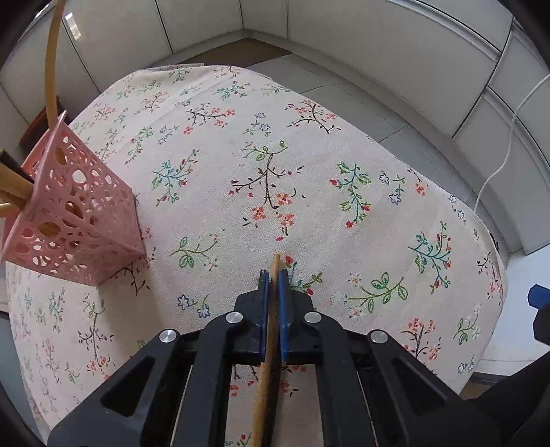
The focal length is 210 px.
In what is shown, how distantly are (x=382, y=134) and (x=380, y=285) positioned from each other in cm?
53.8

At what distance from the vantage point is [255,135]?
169 millimetres

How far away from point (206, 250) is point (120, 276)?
0.257 ft

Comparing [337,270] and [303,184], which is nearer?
[337,270]

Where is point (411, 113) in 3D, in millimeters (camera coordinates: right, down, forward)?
(410, -335, 477)

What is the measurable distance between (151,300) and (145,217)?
6.5cm

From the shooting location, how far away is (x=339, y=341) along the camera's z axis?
0.065m

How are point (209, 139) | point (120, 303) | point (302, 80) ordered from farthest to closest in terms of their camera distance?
point (302, 80) > point (209, 139) > point (120, 303)

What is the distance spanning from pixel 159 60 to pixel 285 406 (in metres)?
1.221

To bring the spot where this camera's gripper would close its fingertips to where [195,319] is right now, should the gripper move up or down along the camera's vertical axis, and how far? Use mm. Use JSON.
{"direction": "down", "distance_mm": 24}

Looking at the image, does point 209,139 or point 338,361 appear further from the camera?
point 209,139

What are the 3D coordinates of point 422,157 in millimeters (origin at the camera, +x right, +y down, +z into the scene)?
(416, -189, 472)

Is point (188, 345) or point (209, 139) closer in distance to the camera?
point (188, 345)

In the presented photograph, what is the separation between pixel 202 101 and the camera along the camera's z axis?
0.197m

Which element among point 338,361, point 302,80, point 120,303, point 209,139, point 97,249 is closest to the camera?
point 338,361

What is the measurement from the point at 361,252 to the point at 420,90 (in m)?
0.566

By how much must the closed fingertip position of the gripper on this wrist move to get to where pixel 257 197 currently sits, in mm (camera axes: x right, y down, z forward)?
(-12, -54, 16)

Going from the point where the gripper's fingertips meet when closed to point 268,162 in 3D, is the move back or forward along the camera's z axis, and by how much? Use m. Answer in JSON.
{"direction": "forward", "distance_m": 0.027}

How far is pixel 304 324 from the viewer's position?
0.077 m

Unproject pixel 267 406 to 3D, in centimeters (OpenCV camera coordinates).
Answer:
(-0.5, 10.5, 8.9)

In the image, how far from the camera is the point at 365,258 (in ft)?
0.415

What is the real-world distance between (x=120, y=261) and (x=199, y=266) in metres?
0.063

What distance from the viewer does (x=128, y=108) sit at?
0.705 ft

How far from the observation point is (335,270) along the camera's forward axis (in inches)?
4.92

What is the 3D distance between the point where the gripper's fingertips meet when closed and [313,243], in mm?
33

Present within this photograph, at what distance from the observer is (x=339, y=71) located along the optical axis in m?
0.607

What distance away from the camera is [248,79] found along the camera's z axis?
0.683 ft
